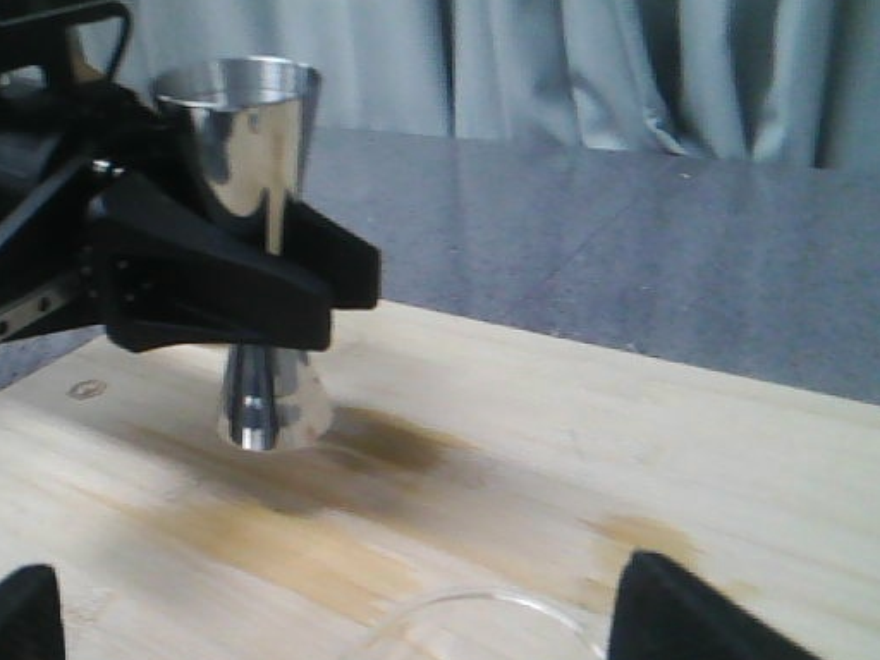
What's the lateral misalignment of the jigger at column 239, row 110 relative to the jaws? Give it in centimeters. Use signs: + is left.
+2.6
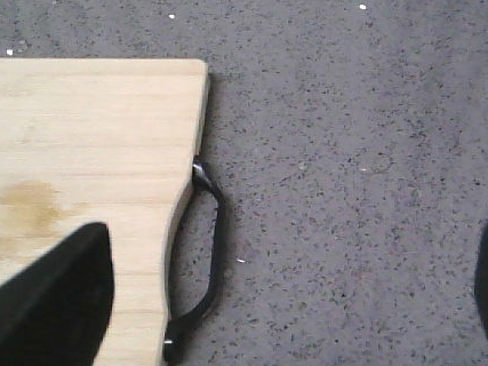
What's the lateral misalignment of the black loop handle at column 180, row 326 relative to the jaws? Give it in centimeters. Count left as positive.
+5.7
